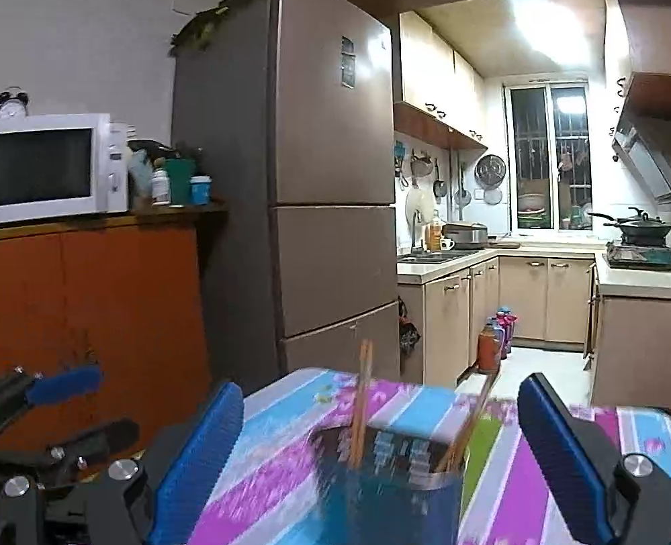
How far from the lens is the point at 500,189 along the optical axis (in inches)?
131.65

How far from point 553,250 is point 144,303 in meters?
2.798

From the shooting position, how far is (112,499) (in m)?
0.069

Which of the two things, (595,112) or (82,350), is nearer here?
(82,350)

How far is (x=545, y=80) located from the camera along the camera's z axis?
2993mm

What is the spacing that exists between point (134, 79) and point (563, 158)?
129.42 inches

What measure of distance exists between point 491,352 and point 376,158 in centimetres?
181.3

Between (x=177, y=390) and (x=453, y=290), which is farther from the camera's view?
(x=453, y=290)

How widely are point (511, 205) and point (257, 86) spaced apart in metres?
2.893

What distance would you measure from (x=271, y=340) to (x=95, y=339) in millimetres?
477

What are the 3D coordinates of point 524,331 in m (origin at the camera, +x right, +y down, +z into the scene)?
(1.477, 0.464, 2.984)

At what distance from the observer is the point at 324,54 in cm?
110.1

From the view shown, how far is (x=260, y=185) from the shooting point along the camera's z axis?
1072mm

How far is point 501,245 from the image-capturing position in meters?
3.106

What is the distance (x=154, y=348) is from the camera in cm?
102.8

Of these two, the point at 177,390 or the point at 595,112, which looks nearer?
the point at 177,390

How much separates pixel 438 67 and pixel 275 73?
1813mm

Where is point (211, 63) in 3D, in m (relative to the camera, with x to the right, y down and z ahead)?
(-0.426, -0.686, 1.197)

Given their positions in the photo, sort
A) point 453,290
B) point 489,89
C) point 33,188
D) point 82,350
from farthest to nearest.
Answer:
point 489,89 → point 453,290 → point 82,350 → point 33,188

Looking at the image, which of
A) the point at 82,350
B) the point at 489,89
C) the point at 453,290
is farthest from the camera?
the point at 489,89

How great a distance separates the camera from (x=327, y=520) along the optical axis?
35.9cm

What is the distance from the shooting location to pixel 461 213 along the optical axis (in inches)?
140.43

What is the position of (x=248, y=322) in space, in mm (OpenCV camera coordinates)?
(-251, 143, 1167)
